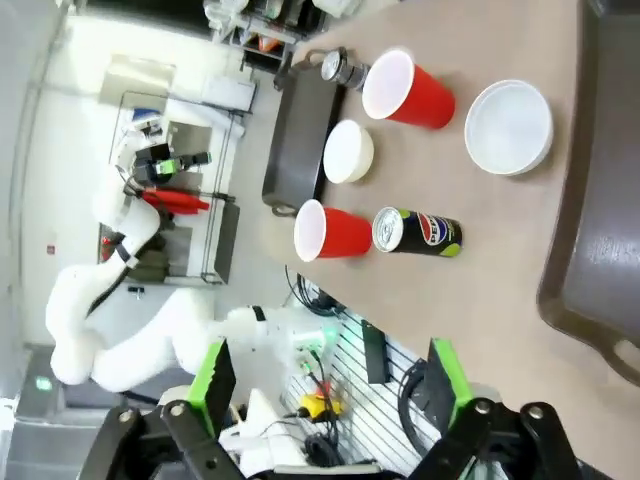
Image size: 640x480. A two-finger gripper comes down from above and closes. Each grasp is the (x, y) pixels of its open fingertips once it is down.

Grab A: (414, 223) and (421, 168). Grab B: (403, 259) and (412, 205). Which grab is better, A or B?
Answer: B

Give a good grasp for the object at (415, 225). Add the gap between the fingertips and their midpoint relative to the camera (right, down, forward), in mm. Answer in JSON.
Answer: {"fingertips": [[401, 261], [410, 202]], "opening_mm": 71, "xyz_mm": [102, -18, 427]}

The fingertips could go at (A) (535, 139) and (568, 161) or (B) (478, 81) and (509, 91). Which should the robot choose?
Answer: A

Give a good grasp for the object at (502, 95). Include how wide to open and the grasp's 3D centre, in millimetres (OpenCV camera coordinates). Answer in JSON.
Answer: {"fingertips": [[528, 109], [541, 85]], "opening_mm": 34, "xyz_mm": [248, -173, 343]}

